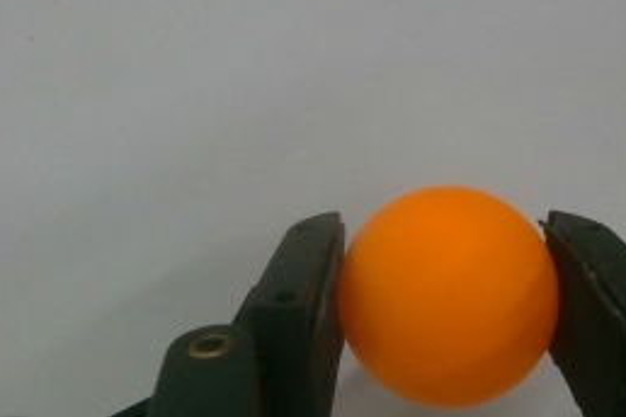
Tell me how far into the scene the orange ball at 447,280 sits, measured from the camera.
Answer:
73 mm
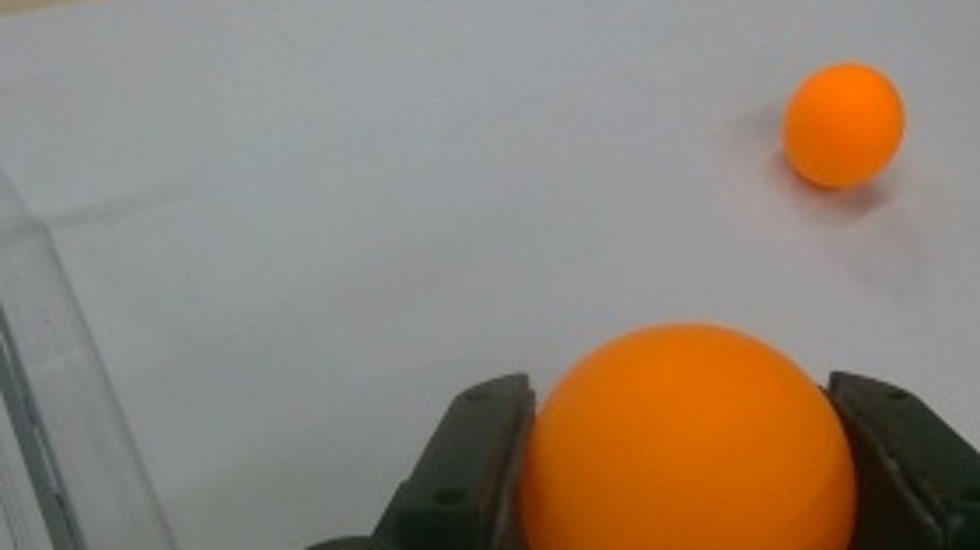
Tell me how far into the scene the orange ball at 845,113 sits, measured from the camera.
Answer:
243 mm
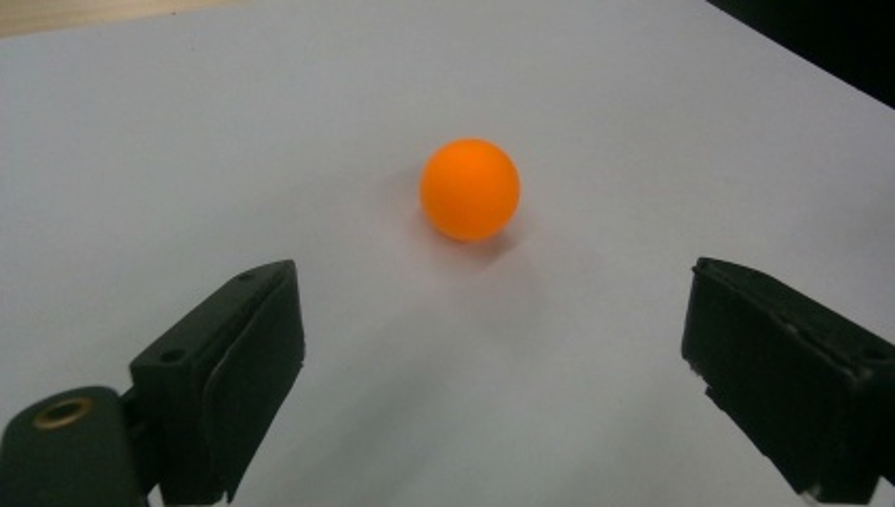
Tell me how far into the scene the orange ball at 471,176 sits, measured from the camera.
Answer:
167 mm
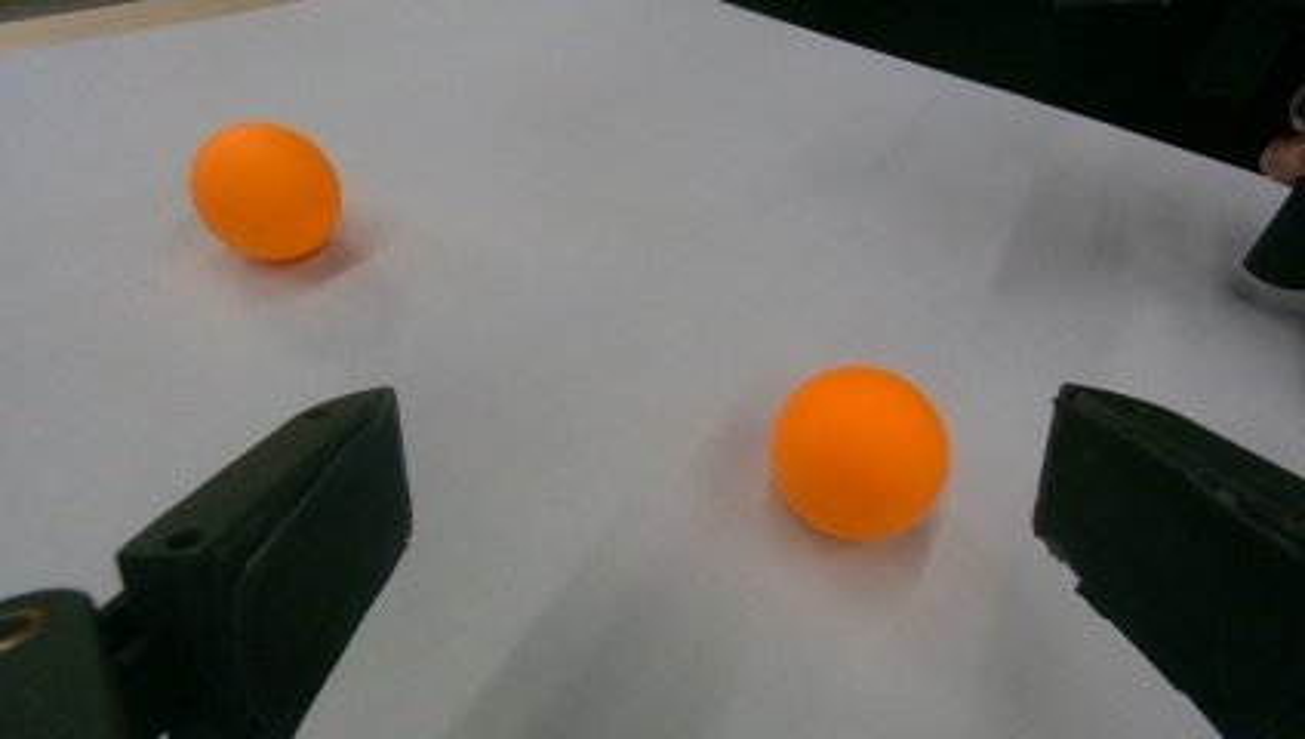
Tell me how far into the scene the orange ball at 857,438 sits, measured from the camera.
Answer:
141 mm
